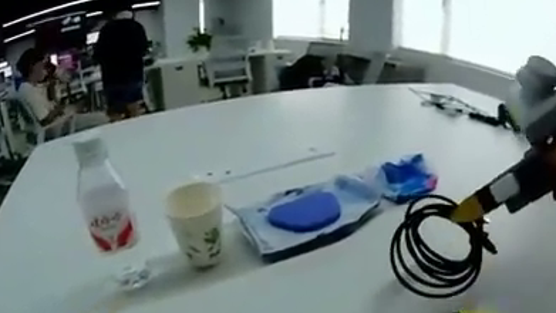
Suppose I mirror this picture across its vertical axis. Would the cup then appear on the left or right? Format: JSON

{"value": "right"}

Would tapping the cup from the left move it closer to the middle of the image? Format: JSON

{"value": "yes"}

